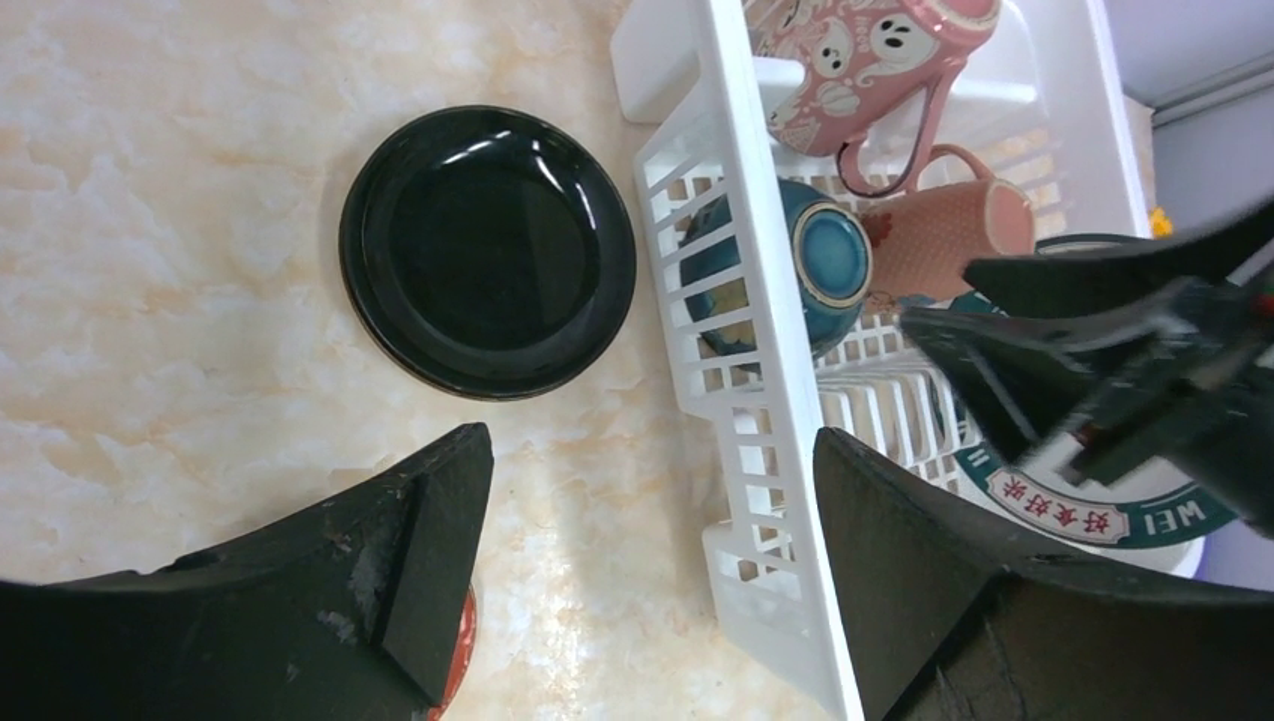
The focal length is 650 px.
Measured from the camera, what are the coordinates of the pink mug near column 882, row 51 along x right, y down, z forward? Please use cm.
(11.9, -15.7, 32.7)
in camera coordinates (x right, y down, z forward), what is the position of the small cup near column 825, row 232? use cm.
(10.1, -7.3, 36.7)
